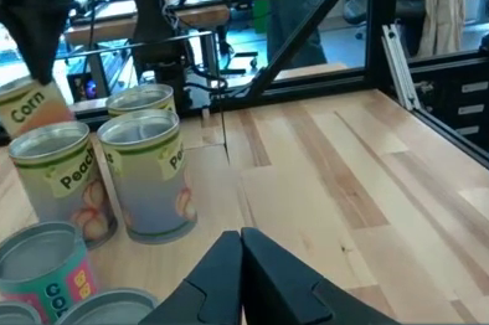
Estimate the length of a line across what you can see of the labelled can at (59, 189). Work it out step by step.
True size: about 6.1 cm
Edges: (28, 199), (101, 177)
Size in pixels = sqrt((101 - 28)^2 + (199 - 177)^2) = 76 px
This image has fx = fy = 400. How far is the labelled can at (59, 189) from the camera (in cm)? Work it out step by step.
Depth = focal length * true size / size in pixels = 400 * 6.1 / 76 = 32.1 cm
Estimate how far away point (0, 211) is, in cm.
52.5
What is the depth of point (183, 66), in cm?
68.3
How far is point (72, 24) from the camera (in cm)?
189.4
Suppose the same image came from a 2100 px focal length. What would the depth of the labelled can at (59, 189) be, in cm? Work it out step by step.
Depth = focal length * true size / size in pixels = 2100 * 6.1 / 76 = 168.6 cm
